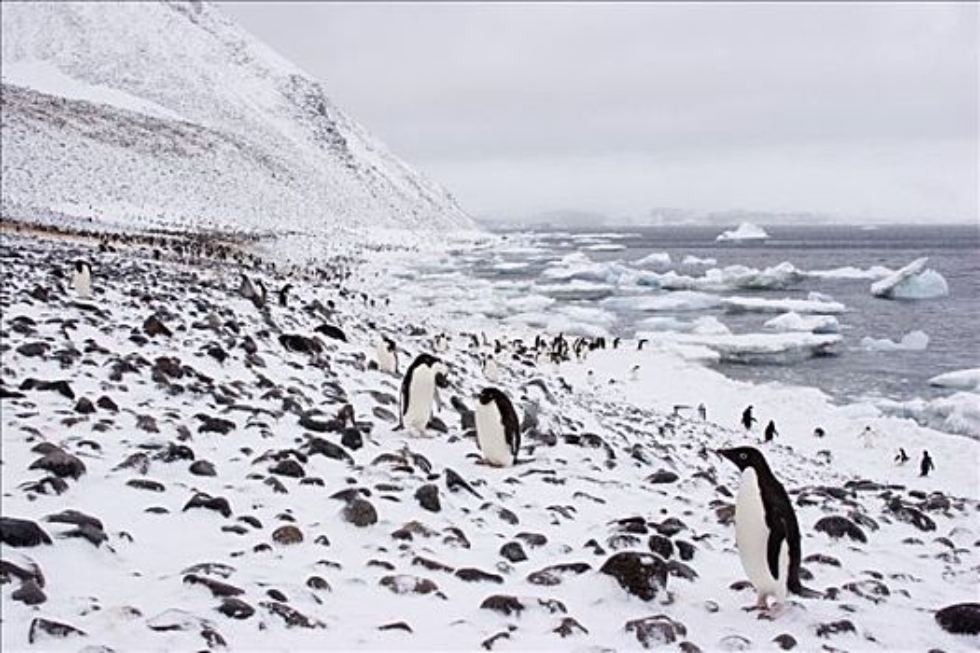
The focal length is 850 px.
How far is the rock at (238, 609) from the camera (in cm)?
381.2
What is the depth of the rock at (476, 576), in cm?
471.9
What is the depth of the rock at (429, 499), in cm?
581.6
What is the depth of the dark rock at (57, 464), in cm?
515.2
